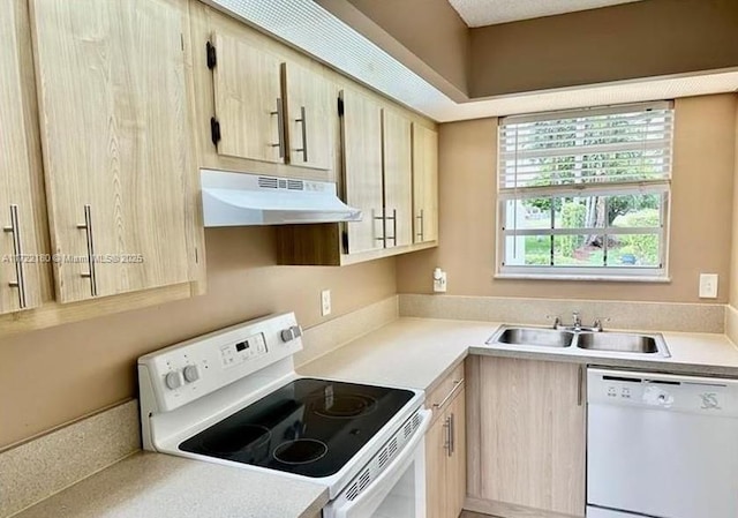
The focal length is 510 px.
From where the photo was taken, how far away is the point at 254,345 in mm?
1850

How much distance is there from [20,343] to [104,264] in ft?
1.14

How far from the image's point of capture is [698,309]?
270 centimetres

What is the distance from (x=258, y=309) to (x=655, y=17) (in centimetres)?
216

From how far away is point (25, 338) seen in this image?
1.21 metres

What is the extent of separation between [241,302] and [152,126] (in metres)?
0.89

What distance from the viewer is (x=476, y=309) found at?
3.17 m

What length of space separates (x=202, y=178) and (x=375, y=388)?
3.46 feet

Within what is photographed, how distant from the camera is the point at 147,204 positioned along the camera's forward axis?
118cm

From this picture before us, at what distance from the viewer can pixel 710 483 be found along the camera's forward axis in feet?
7.36

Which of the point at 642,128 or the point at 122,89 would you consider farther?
the point at 642,128

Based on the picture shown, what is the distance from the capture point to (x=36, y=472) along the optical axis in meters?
1.21

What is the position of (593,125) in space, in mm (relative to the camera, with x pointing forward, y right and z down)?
(2869, 1272, -759)

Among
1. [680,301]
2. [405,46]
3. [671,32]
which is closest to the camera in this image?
[405,46]

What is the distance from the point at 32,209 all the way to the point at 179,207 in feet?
1.23

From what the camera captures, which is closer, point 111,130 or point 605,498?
point 111,130

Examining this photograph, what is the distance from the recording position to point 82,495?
1.23m

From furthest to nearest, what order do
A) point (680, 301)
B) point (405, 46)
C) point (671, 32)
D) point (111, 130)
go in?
point (680, 301)
point (671, 32)
point (405, 46)
point (111, 130)

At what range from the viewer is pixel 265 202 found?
4.88ft

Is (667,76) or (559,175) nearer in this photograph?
(667,76)

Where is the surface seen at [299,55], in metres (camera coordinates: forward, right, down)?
(1.77, -0.24, -0.71)

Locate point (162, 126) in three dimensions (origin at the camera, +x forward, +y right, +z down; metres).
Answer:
(1.22, -0.50, -0.32)

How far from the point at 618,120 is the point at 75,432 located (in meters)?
2.89
